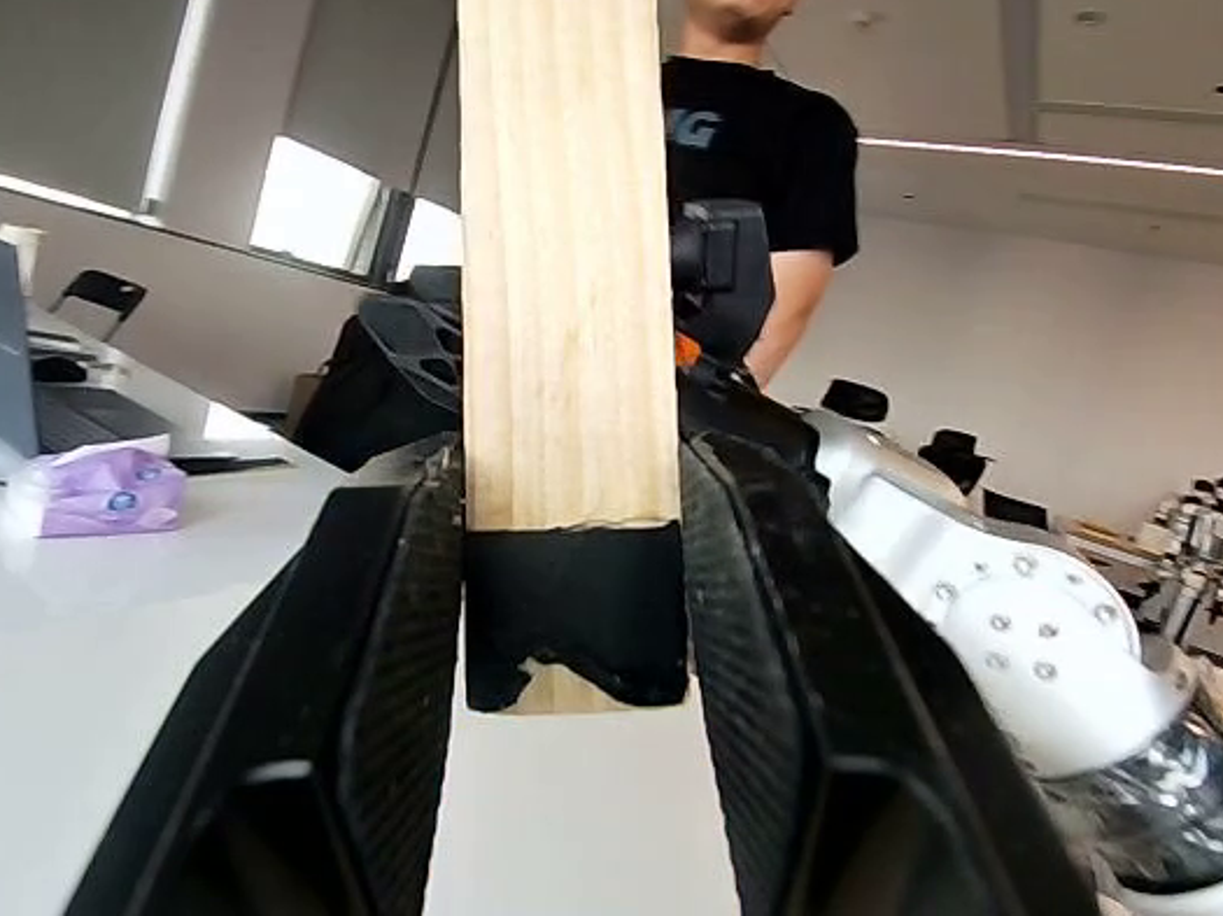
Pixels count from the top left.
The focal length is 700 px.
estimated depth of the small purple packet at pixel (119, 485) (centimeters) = 65.2
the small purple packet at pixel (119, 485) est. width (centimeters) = 8.2
